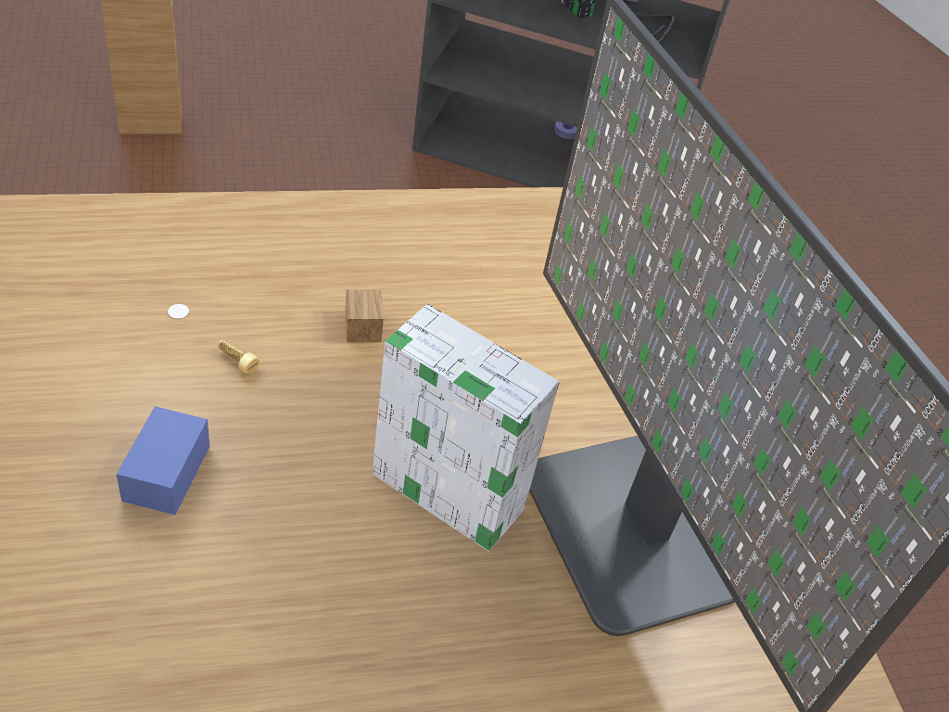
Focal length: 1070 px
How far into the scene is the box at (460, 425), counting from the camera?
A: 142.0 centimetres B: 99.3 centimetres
B

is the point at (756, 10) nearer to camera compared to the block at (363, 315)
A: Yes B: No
B

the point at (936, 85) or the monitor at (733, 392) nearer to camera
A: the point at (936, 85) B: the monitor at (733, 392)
B

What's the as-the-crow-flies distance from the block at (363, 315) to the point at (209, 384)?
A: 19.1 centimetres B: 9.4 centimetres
A

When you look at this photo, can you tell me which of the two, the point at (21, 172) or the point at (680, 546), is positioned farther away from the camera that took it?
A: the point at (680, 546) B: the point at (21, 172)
B

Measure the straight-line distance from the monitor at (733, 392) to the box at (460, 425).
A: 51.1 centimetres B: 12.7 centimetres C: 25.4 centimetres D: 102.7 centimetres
C

